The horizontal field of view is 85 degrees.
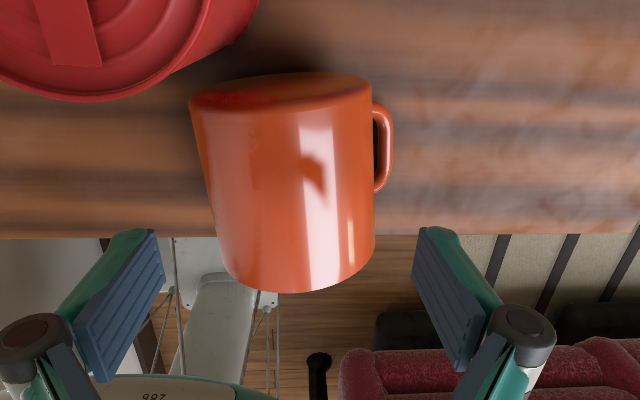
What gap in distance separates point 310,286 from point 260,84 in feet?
0.366

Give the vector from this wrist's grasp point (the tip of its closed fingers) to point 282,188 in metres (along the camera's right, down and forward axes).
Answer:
(-0.006, -0.026, 0.025)

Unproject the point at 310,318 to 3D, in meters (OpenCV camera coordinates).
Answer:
(-0.039, 0.483, 1.421)

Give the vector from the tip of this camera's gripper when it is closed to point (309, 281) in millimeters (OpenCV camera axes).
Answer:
(6, 23, 50)

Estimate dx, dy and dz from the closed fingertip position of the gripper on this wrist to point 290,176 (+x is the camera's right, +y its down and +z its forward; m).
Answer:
(-0.002, -0.031, 0.023)

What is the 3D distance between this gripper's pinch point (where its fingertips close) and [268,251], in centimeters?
4.5

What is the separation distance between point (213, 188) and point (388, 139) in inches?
4.98

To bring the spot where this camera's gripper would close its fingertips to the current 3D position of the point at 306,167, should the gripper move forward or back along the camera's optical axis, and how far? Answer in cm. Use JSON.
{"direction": "forward", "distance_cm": 2.2}

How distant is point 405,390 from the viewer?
3.090 feet

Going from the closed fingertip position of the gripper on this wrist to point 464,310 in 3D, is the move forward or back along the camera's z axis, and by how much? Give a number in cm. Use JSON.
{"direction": "back", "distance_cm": 3.8}

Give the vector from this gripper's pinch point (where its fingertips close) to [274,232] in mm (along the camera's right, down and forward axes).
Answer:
(-11, -4, 36)

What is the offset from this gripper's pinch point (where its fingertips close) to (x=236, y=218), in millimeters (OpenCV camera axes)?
(-30, -11, 40)

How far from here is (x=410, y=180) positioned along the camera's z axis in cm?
27.1

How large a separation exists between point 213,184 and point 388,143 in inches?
4.99

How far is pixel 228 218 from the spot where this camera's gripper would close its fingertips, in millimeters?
57

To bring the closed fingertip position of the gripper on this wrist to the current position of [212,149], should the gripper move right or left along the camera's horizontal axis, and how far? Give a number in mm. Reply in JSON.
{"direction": "left", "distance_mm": 39}

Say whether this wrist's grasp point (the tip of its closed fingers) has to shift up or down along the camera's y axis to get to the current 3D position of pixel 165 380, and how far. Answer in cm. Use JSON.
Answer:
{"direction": "down", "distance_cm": 17.2}

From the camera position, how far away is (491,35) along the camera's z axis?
22.4cm

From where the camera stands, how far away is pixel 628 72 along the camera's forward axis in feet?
0.790

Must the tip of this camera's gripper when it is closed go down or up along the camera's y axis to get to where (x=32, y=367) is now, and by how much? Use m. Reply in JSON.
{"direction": "down", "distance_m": 0.018}
